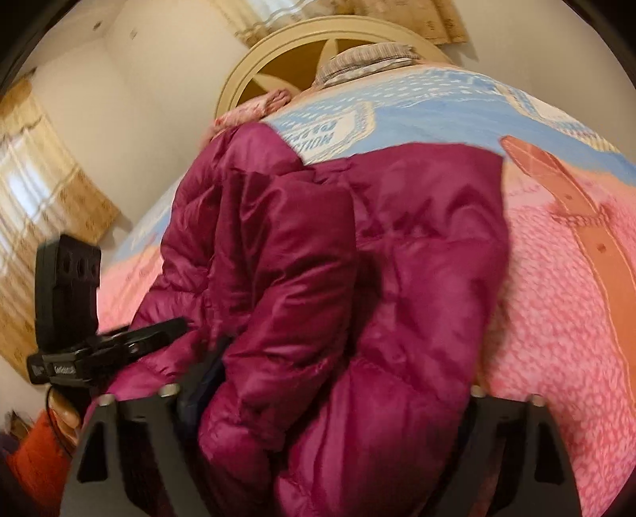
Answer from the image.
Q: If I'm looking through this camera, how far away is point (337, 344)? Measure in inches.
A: 3.5
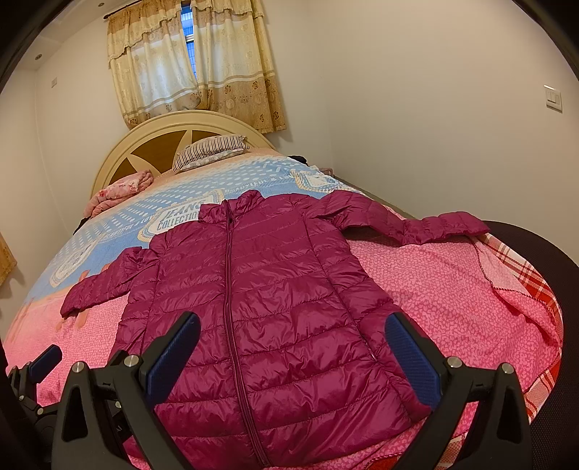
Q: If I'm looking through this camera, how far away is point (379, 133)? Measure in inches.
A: 54.8
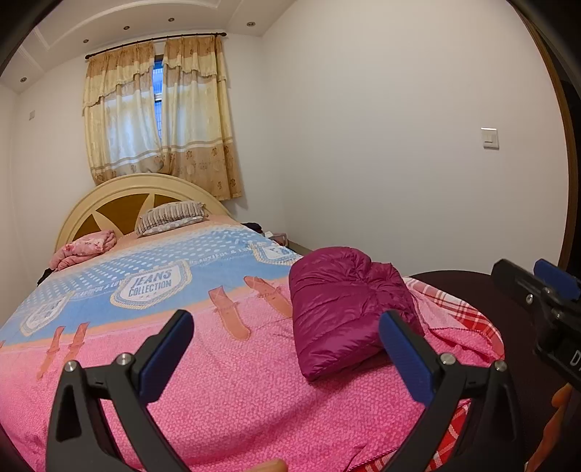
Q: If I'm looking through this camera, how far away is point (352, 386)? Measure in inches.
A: 11.0
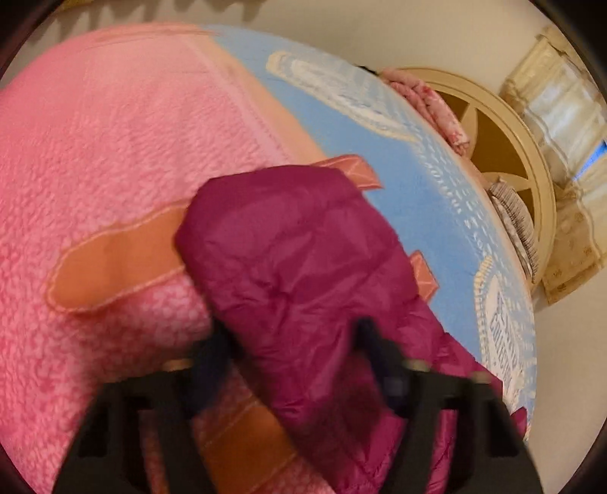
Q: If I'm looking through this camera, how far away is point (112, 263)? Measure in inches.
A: 3.2
